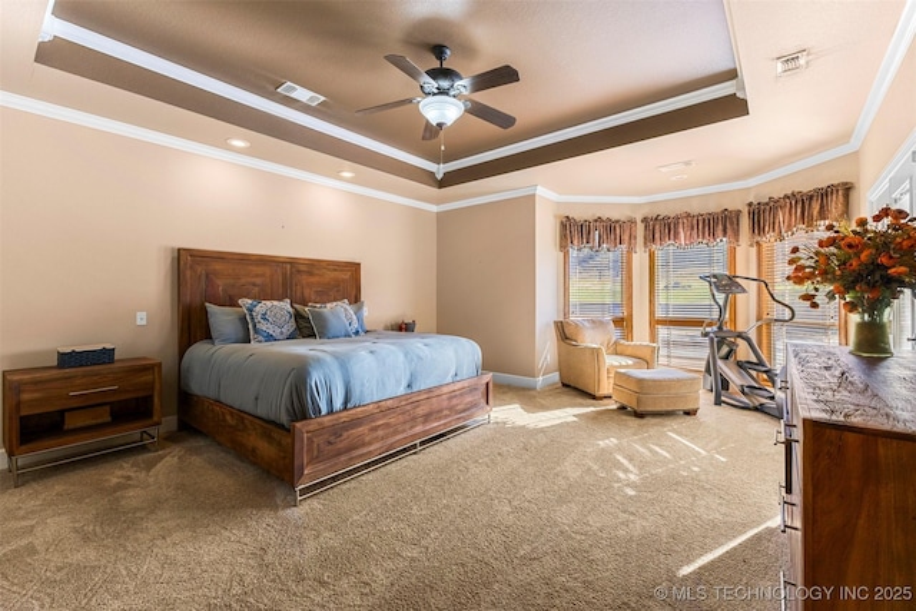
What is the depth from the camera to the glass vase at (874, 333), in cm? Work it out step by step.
Edge pixels: (883, 309), (883, 358)
Physical size parallel to the image plane ~ 21.4 cm
Size in pixels = 358 - 309 = 49 px
Focal length ~ 410 px
Depth = focal length * physical size / size in pixels = 410 * 21.4 / 49 = 179.1 cm
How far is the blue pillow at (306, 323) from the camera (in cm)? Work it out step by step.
Edge pixels: (299, 304), (307, 338)
Physical size parallel to the image plane ~ 34.8 cm
Size in pixels = sqrt((307 - 299)**2 + (338 - 304)**2) = 35 px
Depth = focal length * physical size / size in pixels = 410 * 34.8 / 35 = 407.7 cm
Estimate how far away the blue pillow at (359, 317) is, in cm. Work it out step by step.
Edge pixels: (356, 302), (363, 334)
Physical size parallel to the image plane ~ 37.1 cm
Size in pixels = sqrt((363 - 356)**2 + (334 - 302)**2) = 33 px
Depth = focal length * physical size / size in pixels = 410 * 37.1 / 33 = 460.9 cm
